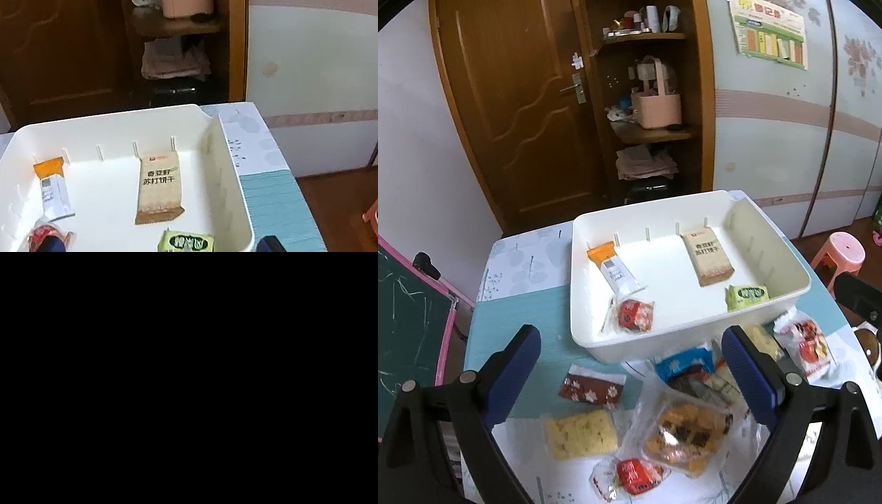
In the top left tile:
* **the tan cracker pack at (159,187) width across:** 5.8 cm
* **straight-line distance the tan cracker pack at (159,187) to the green pack at (186,244):** 10.1 cm
